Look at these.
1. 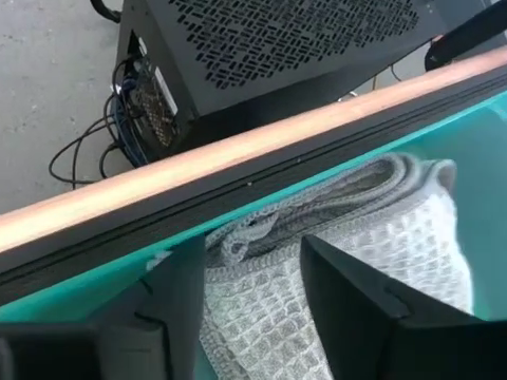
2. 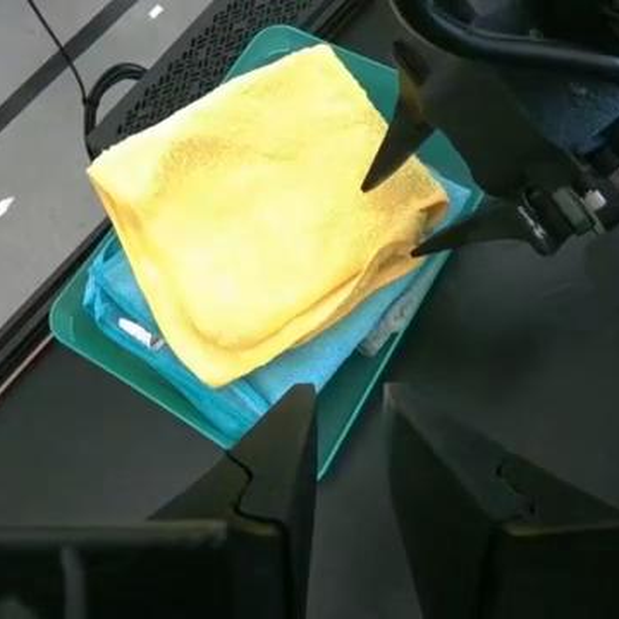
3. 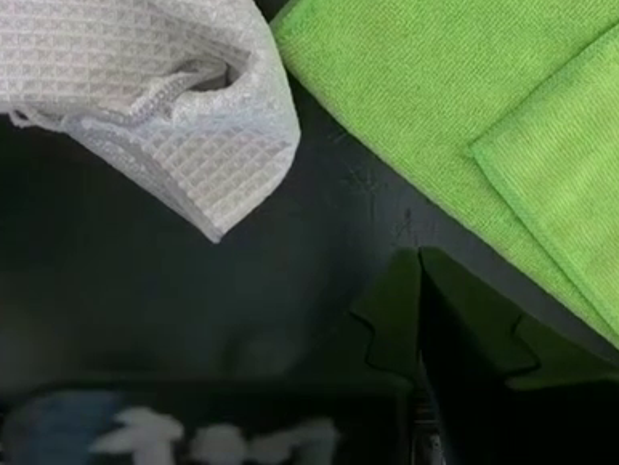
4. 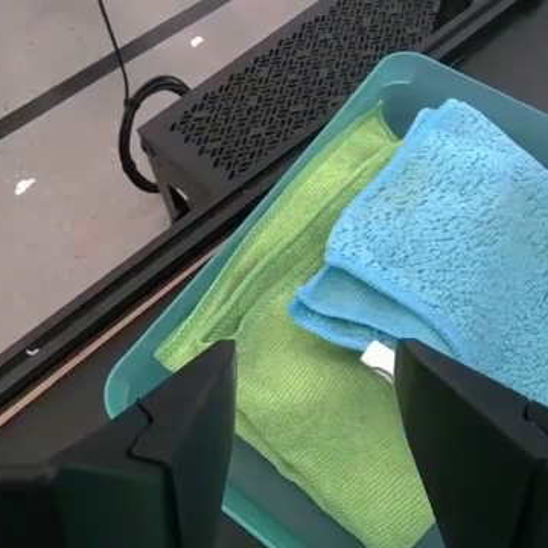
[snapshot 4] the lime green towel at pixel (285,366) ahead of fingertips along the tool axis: 10.3 centimetres.
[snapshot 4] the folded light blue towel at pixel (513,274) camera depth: 22.5 centimetres.
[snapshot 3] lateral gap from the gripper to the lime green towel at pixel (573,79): 9.2 centimetres right.
